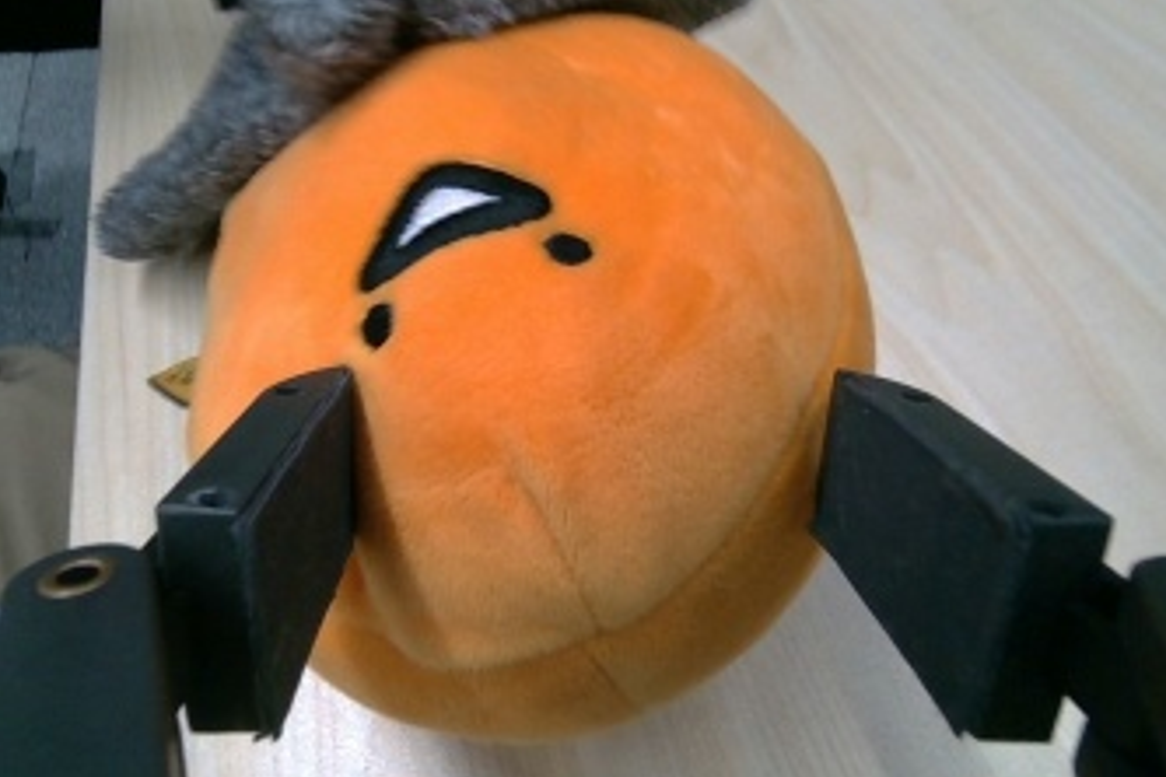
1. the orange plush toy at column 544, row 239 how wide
Approx. 0.074m
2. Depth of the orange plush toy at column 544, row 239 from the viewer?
Approx. 0.092m
